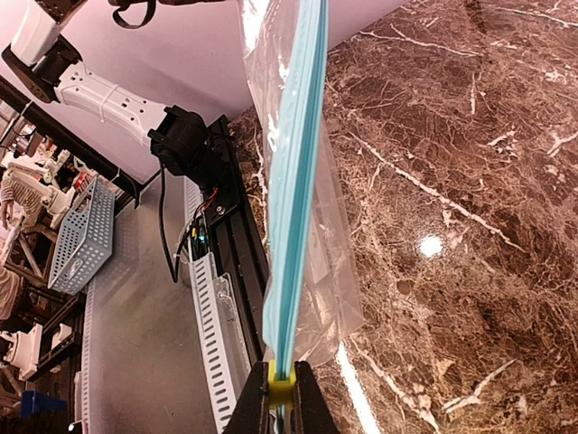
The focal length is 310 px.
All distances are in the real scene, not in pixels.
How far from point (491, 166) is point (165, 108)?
436mm

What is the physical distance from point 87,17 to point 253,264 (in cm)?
58.6

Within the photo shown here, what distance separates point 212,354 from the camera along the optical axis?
0.353 meters

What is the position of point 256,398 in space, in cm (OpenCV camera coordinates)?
(-0.6, 4.6, 7.0)

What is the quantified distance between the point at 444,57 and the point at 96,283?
84.4cm

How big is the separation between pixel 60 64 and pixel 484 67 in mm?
635

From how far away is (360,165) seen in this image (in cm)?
37.9

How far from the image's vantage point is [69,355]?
0.564 meters

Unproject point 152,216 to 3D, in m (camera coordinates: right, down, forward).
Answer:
(-0.274, -0.002, 0.621)

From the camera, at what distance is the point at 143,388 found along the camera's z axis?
389 mm

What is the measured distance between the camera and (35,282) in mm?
2503

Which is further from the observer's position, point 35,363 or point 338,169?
point 35,363

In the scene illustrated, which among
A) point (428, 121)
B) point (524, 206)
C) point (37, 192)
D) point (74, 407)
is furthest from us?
point (37, 192)

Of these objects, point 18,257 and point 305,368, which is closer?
point 305,368

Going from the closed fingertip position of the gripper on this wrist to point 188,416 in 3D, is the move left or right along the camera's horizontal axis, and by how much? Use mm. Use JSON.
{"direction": "left", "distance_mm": 117}

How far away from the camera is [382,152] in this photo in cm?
37.0

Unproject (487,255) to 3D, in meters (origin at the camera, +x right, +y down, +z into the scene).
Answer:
(0.190, 0.035, 0.239)

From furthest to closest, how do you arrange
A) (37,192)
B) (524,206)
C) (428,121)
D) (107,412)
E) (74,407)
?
(37,192) > (74,407) > (107,412) > (428,121) > (524,206)

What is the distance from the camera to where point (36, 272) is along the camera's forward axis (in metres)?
2.656

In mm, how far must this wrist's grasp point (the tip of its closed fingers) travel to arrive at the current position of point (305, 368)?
13

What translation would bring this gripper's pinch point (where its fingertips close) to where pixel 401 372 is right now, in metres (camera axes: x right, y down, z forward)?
(0.105, 0.084, 0.140)

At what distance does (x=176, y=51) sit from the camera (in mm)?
554

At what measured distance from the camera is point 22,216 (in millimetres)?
2437

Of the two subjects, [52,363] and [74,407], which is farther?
[52,363]

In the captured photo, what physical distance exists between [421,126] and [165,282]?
44.8 cm

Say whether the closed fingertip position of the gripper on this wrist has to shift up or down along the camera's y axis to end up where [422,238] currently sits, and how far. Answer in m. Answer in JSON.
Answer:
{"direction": "up", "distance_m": 0.031}

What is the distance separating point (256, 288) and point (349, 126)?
0.853 feet
